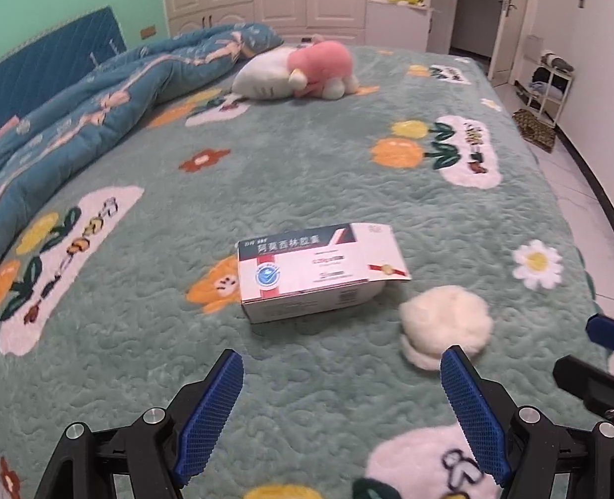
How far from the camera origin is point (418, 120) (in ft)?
1.666

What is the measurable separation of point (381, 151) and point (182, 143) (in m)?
0.376

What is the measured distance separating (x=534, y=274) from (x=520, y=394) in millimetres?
141

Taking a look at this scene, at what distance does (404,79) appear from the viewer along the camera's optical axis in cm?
71.2

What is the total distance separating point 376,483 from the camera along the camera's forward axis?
0.159 m

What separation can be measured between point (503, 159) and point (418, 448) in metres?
0.452

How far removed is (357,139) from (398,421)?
0.405 m

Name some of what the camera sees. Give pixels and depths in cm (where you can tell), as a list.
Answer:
- crumpled white tissue wad (446, 325): 21.5 cm
- medicine box (311, 272): 24.2 cm
- quilted blue headboard (28, 70)
- rumpled blue quilt (68, 120)
- plush green bedspread (167, 334): 26.2 cm

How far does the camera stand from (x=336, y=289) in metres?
0.238

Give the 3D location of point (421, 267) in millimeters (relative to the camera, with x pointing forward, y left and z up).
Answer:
(282, -110, -16)

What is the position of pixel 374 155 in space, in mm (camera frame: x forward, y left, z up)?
(426, -96, 139)

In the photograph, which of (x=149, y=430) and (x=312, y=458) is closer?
(x=149, y=430)

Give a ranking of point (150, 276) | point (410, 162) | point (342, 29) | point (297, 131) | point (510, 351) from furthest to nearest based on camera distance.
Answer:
1. point (342, 29)
2. point (297, 131)
3. point (410, 162)
4. point (150, 276)
5. point (510, 351)

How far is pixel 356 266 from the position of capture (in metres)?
0.244

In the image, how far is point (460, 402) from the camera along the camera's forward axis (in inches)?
3.36

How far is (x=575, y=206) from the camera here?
1.149m

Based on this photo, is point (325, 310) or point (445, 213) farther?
point (445, 213)

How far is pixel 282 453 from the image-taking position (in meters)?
0.185
